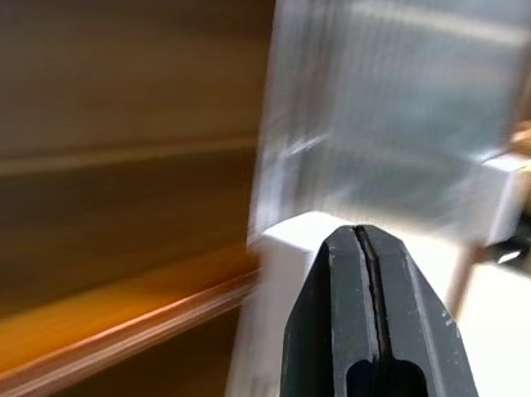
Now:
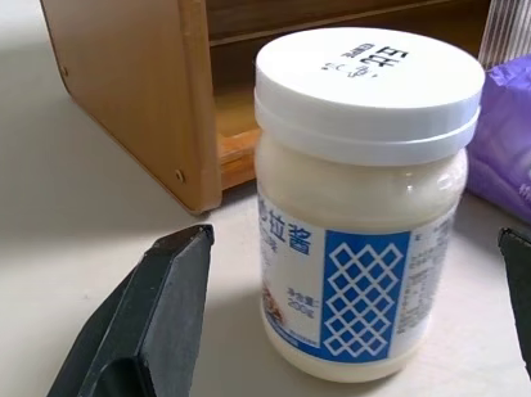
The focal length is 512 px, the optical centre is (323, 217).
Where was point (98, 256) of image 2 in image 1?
out of view
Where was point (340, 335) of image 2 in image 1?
out of view
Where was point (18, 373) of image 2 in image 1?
out of view
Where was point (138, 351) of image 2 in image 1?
on the gripper
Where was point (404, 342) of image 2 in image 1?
out of view
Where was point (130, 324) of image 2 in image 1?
on the gripper
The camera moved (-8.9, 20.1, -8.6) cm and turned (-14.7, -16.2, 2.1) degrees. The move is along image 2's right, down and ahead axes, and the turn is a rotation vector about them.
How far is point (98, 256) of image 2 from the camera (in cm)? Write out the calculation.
In image 1: out of view, so can't triangulate
Depth by eye ≈ 18.7 cm
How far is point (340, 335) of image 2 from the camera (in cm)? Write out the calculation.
In image 1: out of view, so can't triangulate
Depth by eye ≈ 14.1 cm
